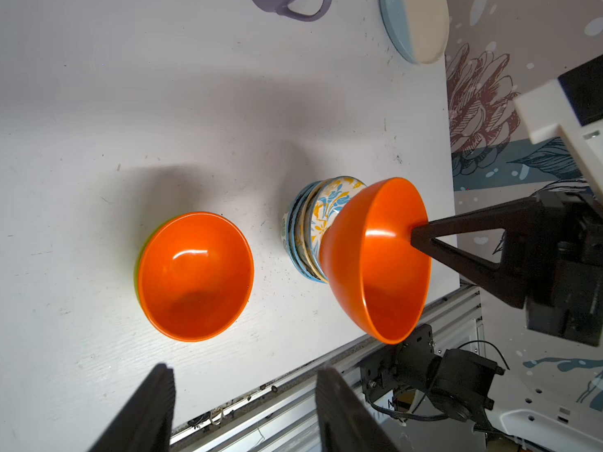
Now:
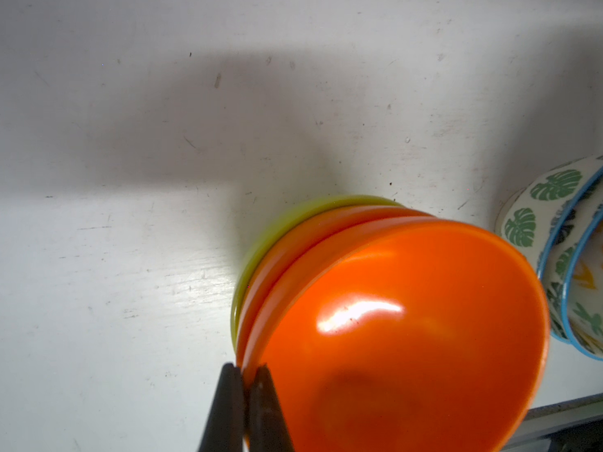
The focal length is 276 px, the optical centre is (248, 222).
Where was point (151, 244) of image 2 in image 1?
[79, 261]
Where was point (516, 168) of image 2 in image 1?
[284, 202]
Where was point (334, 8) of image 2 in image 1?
[176, 134]
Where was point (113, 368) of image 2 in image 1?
[50, 356]
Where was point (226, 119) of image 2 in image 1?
[125, 186]
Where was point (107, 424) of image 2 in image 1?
[42, 409]
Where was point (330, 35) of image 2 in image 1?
[176, 145]
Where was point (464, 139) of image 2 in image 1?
[255, 189]
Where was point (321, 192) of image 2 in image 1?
hidden
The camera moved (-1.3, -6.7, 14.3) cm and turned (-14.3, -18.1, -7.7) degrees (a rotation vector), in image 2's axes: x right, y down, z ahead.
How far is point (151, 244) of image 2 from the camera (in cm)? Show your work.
In image 1: (79, 261)
Lens distortion: small
With the camera's turn undone = (79, 261) rotated by (14.3, 18.1, 7.7) degrees = (183, 176)
Shift in y = 176 − 244 = -68 px
Pixels from centre = 176 − 222 = -46 px
Depth = (focal length × move down − pixels from centre × move ahead) ÷ shift = (276 × (-6.7) − (-46) × 14.3) ÷ (-68) = (-1849.2 − (-657.8)) ÷ (-68) = -1191.4 ÷ (-68) = 17.5 cm
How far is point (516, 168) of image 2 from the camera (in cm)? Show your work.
In image 1: (284, 202)
Lens distortion: small
With the camera's turn undone = (284, 202) rotated by (14.3, 18.1, 7.7) degrees = (393, 136)
Shift in x = 393 − 516 = -123 px
Pixels from centre = 393 − 248 = 145 px
Depth = (focal length × move right − pixels from centre × move ahead) ÷ shift = (276 × (-1.3) − 145 × 14.3) ÷ (-123) = (-358.8 − 2073.5) ÷ (-123) = -2432.3 ÷ (-123) = 19.8 cm
